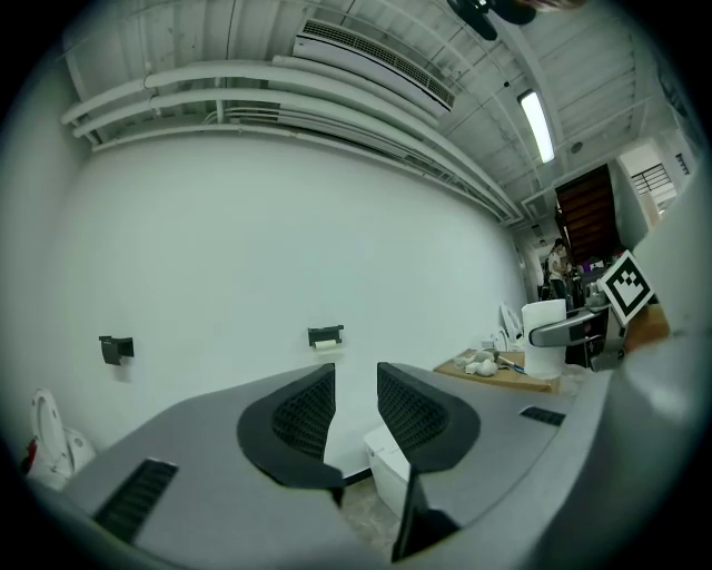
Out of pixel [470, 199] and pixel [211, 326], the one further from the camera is pixel [470, 199].
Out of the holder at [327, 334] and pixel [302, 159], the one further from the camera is pixel [302, 159].
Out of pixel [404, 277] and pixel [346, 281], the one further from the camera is pixel [404, 277].
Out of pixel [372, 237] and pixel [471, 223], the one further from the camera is pixel [471, 223].
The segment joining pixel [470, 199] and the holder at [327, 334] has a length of two hundred eighty-nine centimetres.
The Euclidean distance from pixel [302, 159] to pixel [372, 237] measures eighty-one centimetres.
